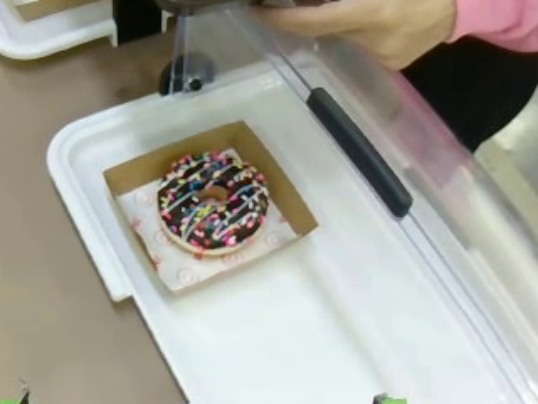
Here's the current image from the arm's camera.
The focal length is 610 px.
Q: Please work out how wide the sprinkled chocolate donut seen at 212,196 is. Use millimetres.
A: 91 mm
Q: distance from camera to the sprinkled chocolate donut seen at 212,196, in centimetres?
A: Estimated at 50.4 cm.
